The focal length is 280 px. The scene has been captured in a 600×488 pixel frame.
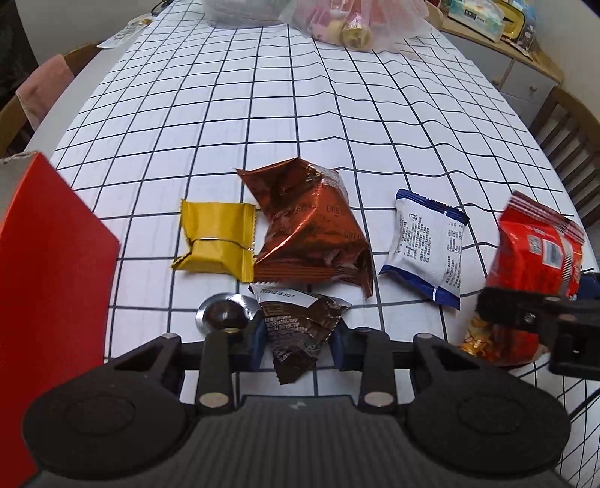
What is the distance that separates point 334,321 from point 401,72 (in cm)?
36.5

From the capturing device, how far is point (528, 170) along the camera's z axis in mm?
255

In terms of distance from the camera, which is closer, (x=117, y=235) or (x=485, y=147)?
(x=117, y=235)

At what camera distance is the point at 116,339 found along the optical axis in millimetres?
159

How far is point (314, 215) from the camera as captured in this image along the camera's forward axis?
148 millimetres

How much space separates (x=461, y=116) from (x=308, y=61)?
0.214 meters

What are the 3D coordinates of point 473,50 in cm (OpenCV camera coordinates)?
(46.3, -52.1, 48.1)

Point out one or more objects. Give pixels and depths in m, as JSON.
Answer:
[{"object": "silver foil round", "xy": [221, 315], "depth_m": 0.157}, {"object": "dark brown snack packet", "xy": [300, 326], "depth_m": 0.128}, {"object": "checked tablecloth", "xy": [300, 112], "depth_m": 0.263}, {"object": "copper Oreo packet", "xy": [311, 233], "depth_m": 0.145}, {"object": "white-and-blue packet", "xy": [428, 244], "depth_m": 0.182}, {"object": "yellow packet", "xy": [215, 240], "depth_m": 0.173}]

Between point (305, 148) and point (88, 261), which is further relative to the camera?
point (305, 148)

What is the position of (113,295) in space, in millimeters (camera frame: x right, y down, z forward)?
(-135, 34, 173)

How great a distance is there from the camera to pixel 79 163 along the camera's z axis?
9.06 inches

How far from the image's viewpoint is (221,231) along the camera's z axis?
0.580 ft

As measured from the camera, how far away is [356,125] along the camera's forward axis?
0.257m

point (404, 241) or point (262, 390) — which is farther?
point (404, 241)

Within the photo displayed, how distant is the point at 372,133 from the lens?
253mm

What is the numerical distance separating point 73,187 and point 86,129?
0.347 ft

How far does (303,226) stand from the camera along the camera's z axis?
14.4 cm

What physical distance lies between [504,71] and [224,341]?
37.01 inches
